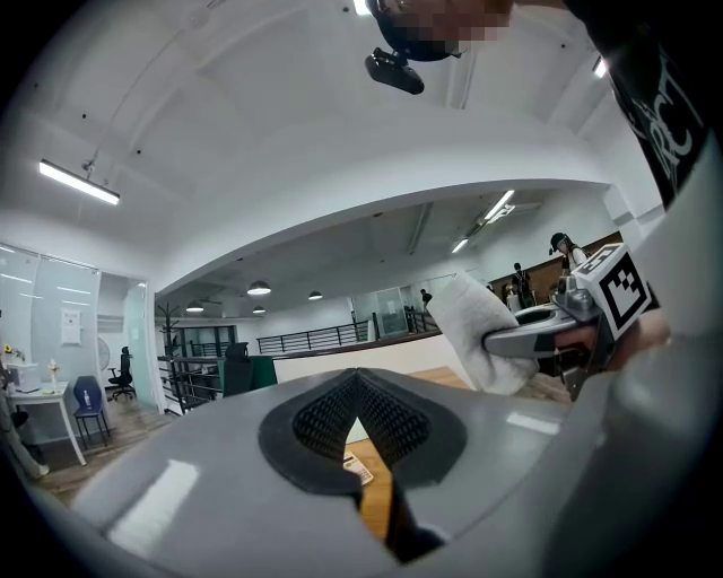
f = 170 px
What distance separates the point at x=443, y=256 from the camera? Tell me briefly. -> The depth of the point at x=443, y=256 is 17.1ft.
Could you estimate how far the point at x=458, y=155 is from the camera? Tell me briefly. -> The point at x=458, y=155 lies at roughly 4.2ft from the camera.
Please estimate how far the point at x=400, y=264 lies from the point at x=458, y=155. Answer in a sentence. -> Taking depth into account, the point at x=400, y=264 and the point at x=458, y=155 are 13.5ft apart.
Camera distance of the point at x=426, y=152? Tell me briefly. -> The depth at the point at x=426, y=152 is 4.4ft.
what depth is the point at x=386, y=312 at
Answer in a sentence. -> Along the camera's viewing axis, the point at x=386, y=312 is 18.4ft out.
